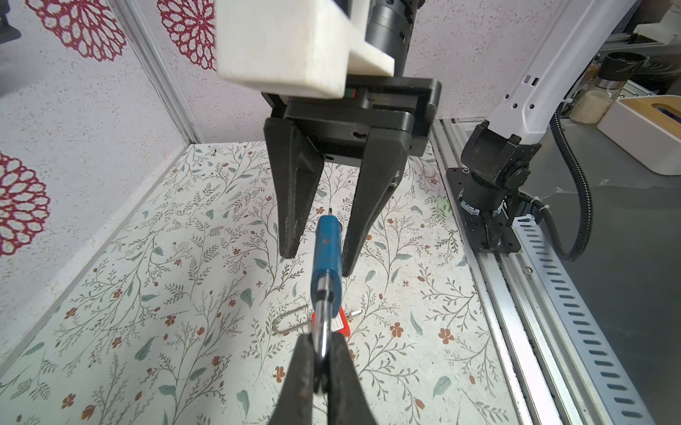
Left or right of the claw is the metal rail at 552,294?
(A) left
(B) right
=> (B)
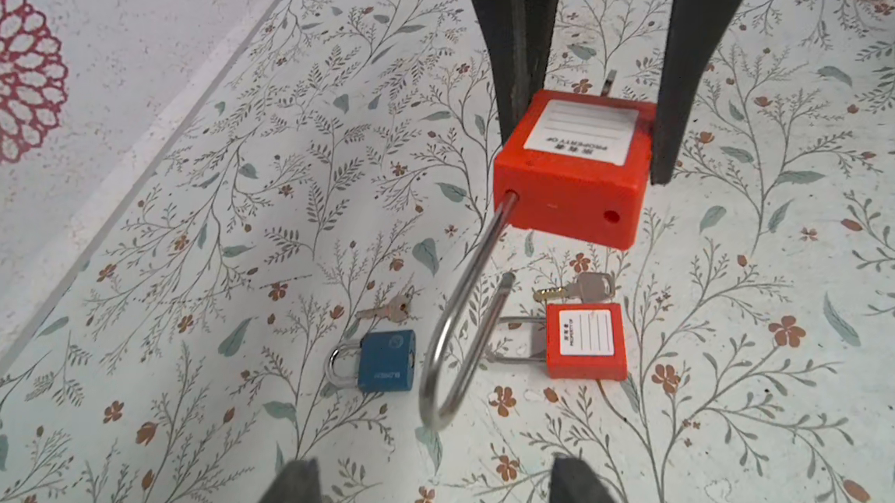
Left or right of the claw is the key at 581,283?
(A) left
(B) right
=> (B)
